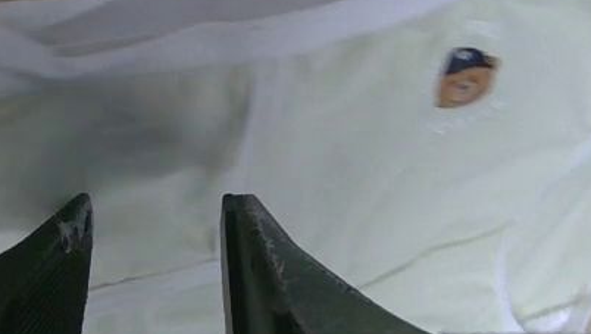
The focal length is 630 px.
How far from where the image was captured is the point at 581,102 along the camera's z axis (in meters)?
0.24

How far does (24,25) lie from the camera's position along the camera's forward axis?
0.402 ft

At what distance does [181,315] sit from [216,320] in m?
0.01

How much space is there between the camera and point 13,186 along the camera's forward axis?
14.3 centimetres

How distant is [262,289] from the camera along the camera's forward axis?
103 millimetres

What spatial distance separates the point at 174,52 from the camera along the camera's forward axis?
144mm

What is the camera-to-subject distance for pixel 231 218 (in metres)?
0.15

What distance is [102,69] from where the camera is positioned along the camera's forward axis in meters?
0.14

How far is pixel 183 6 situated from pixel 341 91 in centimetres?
5.6

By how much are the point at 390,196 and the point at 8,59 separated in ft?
0.43

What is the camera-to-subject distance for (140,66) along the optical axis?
142 mm

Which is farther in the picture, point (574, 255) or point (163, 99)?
point (574, 255)

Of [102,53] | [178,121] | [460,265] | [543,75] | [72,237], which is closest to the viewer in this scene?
[72,237]

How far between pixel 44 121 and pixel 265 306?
73 mm

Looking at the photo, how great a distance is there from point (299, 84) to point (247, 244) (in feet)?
0.20

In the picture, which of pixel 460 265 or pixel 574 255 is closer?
pixel 460 265

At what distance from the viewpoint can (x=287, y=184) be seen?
0.19m

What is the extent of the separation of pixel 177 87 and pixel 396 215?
0.10 m

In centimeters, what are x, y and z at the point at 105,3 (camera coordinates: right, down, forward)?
(-4.1, -3.5, 12.9)

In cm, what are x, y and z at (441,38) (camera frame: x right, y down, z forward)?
(4.1, -3.7, 18.5)

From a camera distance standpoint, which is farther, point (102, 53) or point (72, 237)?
point (102, 53)

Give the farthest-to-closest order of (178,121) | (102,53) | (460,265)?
(460,265) → (178,121) → (102,53)

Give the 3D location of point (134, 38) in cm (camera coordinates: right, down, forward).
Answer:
(-3.6, -2.9, 13.7)
